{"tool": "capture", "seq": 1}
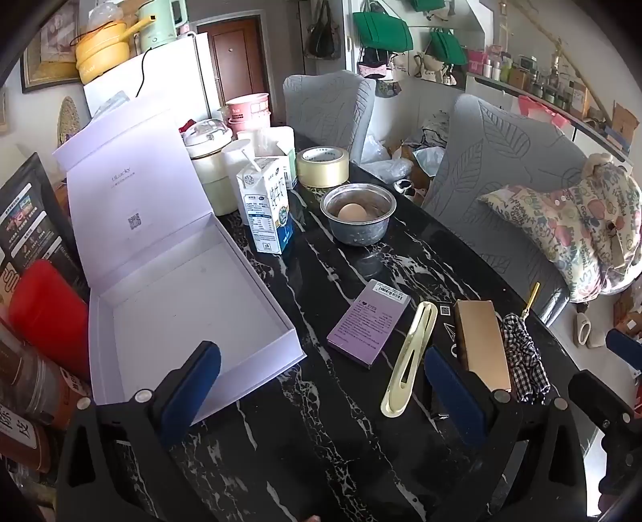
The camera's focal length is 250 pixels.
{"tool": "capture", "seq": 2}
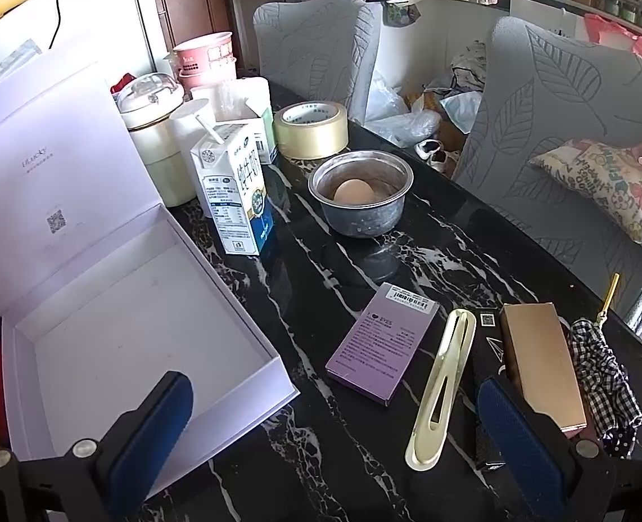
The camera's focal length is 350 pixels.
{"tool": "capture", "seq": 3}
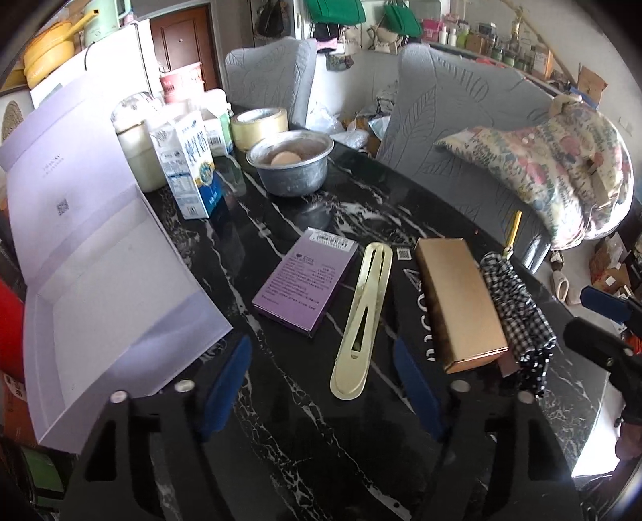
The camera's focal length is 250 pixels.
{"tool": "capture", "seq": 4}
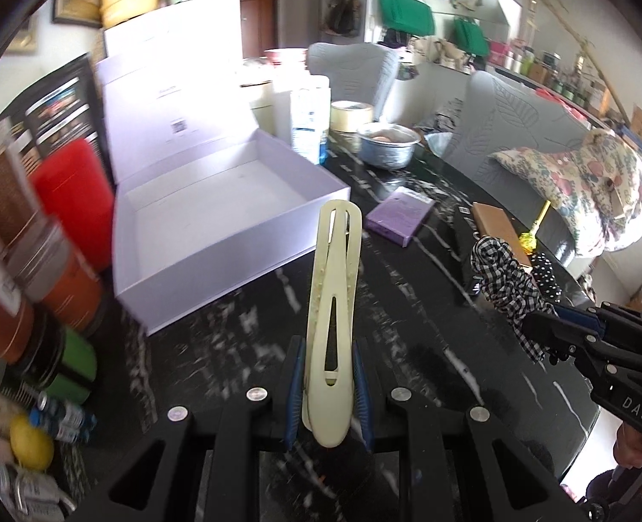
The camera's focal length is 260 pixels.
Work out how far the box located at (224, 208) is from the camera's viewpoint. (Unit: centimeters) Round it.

Approximately 30 centimetres.

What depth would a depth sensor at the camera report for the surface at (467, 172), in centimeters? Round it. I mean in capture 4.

I'd estimate 53 centimetres.

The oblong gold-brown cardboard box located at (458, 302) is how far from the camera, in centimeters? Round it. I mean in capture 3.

Roughly 15 centimetres from the viewpoint.

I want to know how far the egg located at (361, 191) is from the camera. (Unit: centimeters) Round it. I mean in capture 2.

Approximately 33 centimetres.

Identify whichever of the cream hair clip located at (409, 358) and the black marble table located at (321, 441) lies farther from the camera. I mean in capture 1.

the cream hair clip

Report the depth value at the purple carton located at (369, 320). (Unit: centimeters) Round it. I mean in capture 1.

24 centimetres or so.

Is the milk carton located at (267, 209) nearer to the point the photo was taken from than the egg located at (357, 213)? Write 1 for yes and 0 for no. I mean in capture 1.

1

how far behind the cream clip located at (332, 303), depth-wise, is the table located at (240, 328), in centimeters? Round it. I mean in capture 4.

Roughly 8 centimetres.

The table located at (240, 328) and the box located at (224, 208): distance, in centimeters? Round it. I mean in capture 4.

Best guess: 17 centimetres.

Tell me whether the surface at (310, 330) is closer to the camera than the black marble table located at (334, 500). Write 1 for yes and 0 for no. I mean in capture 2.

0

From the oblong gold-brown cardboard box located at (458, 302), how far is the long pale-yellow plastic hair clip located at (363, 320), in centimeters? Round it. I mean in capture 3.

The distance is about 7 centimetres.

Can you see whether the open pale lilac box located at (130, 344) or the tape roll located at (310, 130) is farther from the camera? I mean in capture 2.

That's the tape roll.

